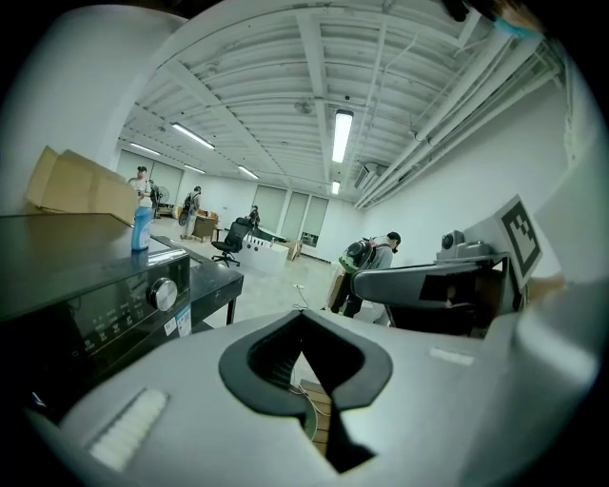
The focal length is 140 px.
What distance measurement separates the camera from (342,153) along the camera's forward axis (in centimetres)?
196.2

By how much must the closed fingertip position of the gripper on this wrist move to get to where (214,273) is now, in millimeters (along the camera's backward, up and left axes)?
(-673, -138, 536)

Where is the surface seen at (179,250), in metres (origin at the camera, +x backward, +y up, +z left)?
(-0.281, -0.020, 0.291)

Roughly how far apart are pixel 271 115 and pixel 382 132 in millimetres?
1708

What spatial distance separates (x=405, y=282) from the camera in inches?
3.52

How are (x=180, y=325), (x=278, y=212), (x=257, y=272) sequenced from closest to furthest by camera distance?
(x=180, y=325) → (x=257, y=272) → (x=278, y=212)

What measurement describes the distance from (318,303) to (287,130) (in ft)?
10.39

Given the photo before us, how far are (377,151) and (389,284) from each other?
112.04 inches

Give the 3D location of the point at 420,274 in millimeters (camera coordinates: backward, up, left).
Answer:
(-84, -23, -84)

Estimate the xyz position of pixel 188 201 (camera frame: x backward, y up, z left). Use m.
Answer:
(-3.111, 1.075, 2.946)

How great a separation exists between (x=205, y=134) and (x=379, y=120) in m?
3.55

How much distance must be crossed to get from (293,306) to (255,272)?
4.066ft

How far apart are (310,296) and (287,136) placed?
122.69 inches

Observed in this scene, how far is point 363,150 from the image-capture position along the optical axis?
7.232 ft

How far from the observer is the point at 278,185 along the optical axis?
4507 mm

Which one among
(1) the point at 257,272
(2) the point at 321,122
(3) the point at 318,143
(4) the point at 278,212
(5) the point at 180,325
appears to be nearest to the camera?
(5) the point at 180,325

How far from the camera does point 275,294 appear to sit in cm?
237.1

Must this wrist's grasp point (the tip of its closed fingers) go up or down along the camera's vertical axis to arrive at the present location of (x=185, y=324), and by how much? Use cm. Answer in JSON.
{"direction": "down", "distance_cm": 16.8}

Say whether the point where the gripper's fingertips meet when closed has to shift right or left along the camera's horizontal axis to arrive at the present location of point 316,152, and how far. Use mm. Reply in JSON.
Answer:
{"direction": "right", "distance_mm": 309}

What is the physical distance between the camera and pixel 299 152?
2928mm

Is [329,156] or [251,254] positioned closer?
[329,156]

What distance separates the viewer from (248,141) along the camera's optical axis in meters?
2.62

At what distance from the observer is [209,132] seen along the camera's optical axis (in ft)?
7.91

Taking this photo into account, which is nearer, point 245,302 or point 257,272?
point 245,302

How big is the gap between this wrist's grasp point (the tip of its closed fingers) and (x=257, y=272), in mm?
3123

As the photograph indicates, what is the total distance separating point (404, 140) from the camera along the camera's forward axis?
153.6 centimetres

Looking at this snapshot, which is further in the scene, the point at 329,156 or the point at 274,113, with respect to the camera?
the point at 329,156
